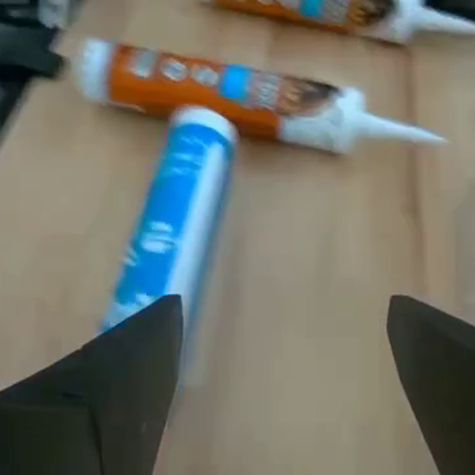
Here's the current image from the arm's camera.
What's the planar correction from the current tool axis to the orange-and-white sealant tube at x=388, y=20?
Move the gripper 11.8 centimeters to the right and 10.6 centimeters up.

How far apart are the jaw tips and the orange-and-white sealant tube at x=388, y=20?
Close to 37.6 centimeters.

